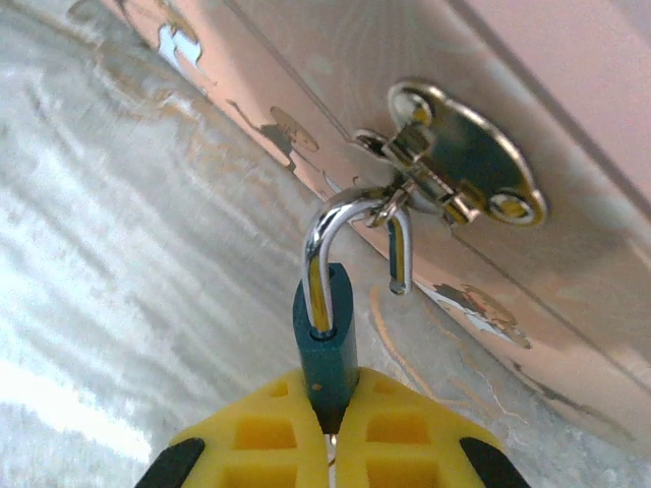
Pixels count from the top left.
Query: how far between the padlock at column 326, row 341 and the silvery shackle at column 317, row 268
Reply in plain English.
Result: The straight-line distance between the padlock at column 326, row 341 and the silvery shackle at column 317, row 268 is 0.6 inches.
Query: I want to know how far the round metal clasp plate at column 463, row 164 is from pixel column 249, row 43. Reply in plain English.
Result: The distance separating the round metal clasp plate at column 463, row 164 and pixel column 249, row 43 is roughly 1.7 inches.
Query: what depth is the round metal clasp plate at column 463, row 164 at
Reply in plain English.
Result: The camera depth at the round metal clasp plate at column 463, row 164 is 2.2 inches.
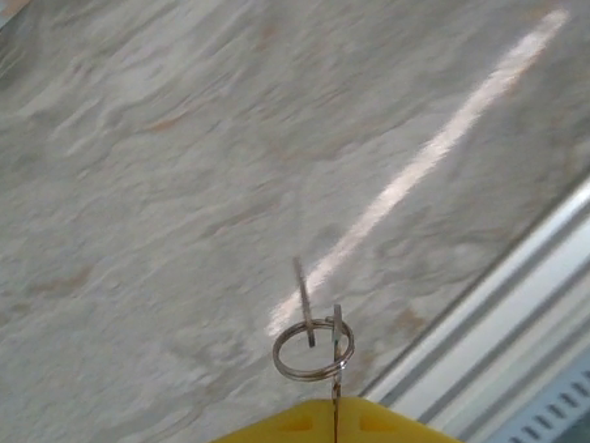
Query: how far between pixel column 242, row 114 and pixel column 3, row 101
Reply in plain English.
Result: The straight-line distance between pixel column 242, row 114 and pixel column 3, row 101 is 4.2 inches.
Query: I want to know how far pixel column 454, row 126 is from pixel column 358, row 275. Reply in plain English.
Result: The distance separating pixel column 454, row 126 and pixel column 358, row 275 is roughly 3.7 inches.
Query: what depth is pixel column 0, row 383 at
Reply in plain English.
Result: The camera depth at pixel column 0, row 383 is 11.2 inches.
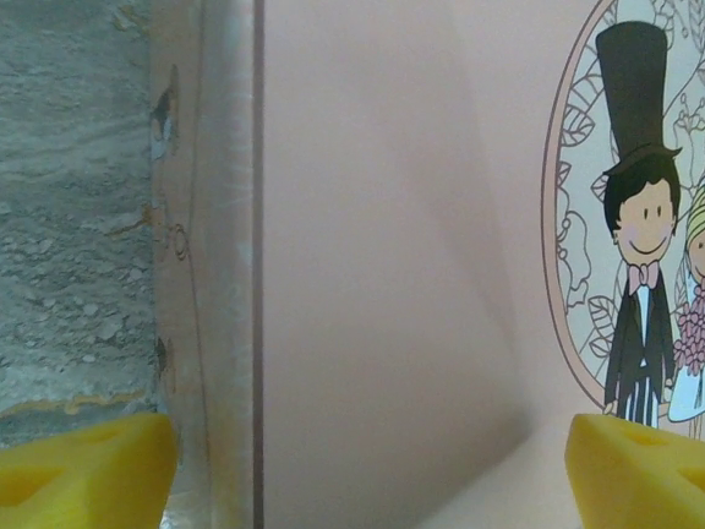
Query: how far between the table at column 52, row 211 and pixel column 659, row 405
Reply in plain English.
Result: The straight-line distance between the table at column 52, row 211 and pixel column 659, row 405 is 6.5 inches.
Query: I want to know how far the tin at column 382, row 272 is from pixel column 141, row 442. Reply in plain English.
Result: The distance separating the tin at column 382, row 272 and pixel column 141, row 442 is roughly 2.0 inches.
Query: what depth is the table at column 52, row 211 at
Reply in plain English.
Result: The camera depth at the table at column 52, row 211 is 4.9 inches.
